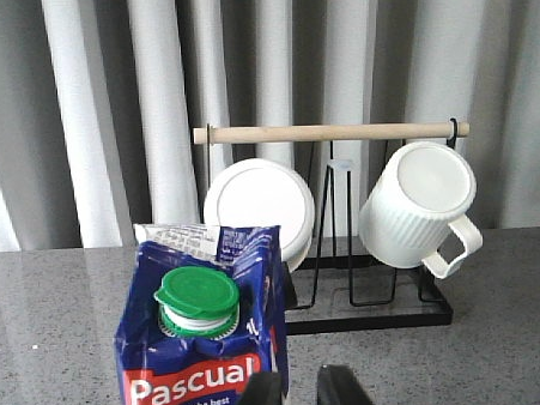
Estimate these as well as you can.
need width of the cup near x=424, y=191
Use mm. roughly 100 millimeters
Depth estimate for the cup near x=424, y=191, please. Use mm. roughly 482 millimeters
